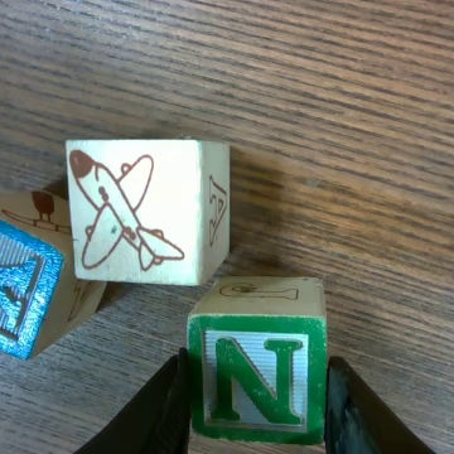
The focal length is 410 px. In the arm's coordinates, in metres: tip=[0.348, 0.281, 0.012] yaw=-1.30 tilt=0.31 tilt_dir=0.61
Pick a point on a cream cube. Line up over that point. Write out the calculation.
Cream cube: pixel (149, 184)
Spot straight below the gripper: (257, 375)
Error right in the image ≈ -0.021 m
Error up in the image ≈ 0.044 m
Image right, in the arm's axes = (cos(yaw), sin(yaw)) = (cos(-1.30), sin(-1.30)) = (0.267, -0.964)
Image up, in the arm's axes = (-sin(yaw), cos(yaw)) = (0.964, 0.267)
Move = error right × image right + error up × image up = -0.021 × (0.267, -0.964) + 0.044 × (0.964, 0.267) = (0.037, 0.032) m
New position = tip + move = (0.348, 0.281) + (0.037, 0.032) = (0.385, 0.313) m
Length of the move = √(0.037² + 0.032²) = 0.049 m
Lined up before moving (within 0.02 m)? 0.049 ≥ 0.02, so no
